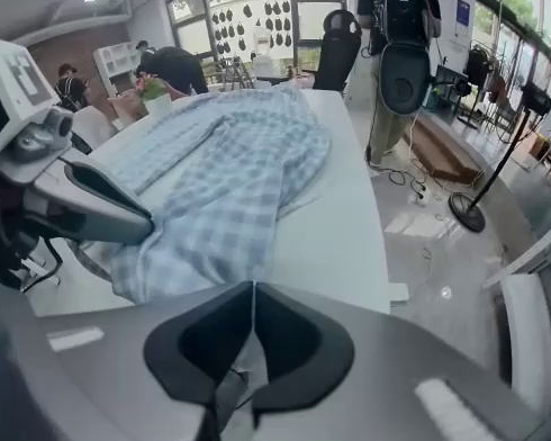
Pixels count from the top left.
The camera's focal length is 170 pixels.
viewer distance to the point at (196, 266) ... 122 mm
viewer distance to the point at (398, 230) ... 1027 mm
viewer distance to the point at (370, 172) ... 1347 mm
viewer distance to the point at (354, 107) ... 2395 mm
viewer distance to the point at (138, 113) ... 909 mm
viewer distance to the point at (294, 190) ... 181 mm
